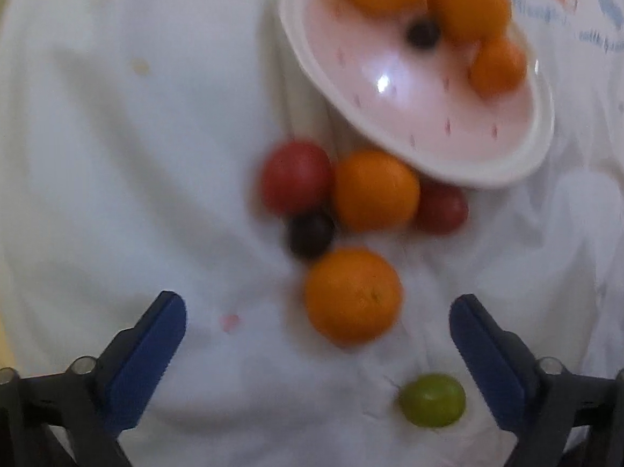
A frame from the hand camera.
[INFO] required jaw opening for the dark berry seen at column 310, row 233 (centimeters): 2.4
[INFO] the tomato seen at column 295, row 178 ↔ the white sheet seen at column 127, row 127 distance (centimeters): 8.1
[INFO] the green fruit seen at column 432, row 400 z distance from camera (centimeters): 13.1
